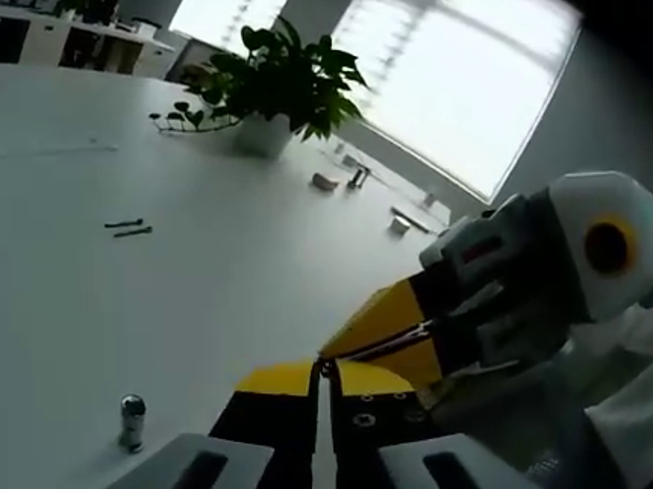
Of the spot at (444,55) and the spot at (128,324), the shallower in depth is the spot at (128,324).
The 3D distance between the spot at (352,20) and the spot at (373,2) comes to twenty-five centimetres.
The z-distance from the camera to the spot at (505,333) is thirteen centimetres.
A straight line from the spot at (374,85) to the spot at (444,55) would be sixty-one centimetres long.
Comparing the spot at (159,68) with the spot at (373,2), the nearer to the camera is the spot at (373,2).
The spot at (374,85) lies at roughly two hundred twenty-seven centimetres from the camera.
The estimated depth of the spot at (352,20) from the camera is two hundred nineteen centimetres.
